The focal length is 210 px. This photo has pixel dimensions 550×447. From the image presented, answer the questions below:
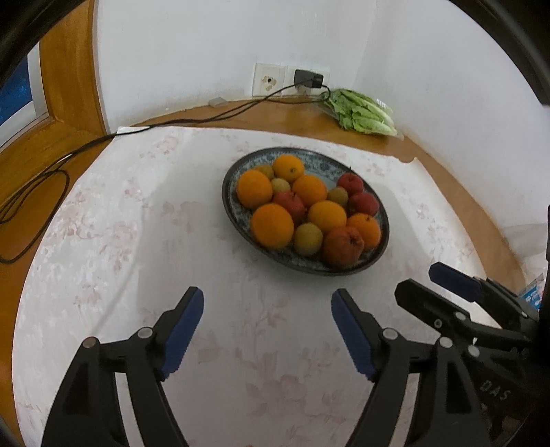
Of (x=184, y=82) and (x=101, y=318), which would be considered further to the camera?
(x=184, y=82)

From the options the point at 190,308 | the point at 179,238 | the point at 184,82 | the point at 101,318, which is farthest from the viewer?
the point at 184,82

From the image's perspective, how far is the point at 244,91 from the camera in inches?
15.93

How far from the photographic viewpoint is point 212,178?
22.4 cm

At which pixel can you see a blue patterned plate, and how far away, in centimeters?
(383, 211), 20.9 centimeters

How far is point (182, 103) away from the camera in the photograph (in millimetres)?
344

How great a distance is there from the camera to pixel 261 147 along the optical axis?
0.939 ft

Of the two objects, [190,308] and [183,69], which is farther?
[183,69]

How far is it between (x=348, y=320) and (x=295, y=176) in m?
0.147

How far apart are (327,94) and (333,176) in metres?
0.296

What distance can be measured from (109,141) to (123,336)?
326mm

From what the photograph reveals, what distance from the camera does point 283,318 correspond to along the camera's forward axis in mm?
145

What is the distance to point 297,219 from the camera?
0.174 m

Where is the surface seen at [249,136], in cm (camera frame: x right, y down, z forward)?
(-2.5, -15.5, 30.5)

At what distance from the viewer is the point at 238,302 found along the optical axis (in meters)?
0.147

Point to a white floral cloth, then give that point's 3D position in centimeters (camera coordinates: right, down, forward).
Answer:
(113, 241), at (-13.8, 0.5, 15.6)

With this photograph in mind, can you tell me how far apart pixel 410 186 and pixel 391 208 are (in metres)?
0.101

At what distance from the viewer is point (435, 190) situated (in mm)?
298

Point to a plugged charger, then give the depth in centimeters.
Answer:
[308, 78], 40.0 centimeters

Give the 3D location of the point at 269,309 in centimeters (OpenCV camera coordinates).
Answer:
(0.2, 5.4, 14.8)
